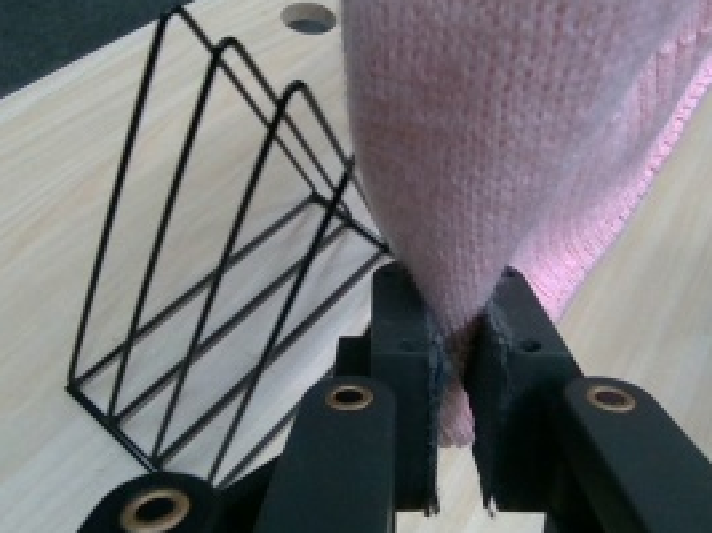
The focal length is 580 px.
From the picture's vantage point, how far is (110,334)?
332 millimetres

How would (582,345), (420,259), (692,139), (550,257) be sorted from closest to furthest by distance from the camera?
(420,259), (550,257), (582,345), (692,139)

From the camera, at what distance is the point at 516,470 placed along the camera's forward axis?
0.081 meters

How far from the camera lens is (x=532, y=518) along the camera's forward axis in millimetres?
295

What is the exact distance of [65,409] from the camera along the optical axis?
0.305 metres

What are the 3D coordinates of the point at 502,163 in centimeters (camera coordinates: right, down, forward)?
(1.9, -1.4, 7.5)

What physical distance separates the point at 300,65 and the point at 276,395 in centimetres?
29.0

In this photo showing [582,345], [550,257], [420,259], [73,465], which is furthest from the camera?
[582,345]

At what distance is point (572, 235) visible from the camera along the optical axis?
0.141 meters

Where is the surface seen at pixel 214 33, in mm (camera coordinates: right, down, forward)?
(-118, -197, 497)

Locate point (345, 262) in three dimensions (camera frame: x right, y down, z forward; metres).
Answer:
(-0.006, -0.003, 0.376)

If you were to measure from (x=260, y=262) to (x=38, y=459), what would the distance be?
157 mm

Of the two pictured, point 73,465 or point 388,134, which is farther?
point 73,465

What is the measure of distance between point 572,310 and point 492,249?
0.314m

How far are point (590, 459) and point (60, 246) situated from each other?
36.3cm

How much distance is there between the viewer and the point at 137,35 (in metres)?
0.483

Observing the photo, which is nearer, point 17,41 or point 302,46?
point 302,46

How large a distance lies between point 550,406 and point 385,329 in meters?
0.026

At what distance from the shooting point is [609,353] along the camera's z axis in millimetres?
357

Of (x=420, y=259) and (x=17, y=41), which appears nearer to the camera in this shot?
(x=420, y=259)

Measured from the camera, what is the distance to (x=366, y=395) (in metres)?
0.074

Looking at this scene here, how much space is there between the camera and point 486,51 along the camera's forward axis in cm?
6.7

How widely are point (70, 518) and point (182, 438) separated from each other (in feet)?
0.193
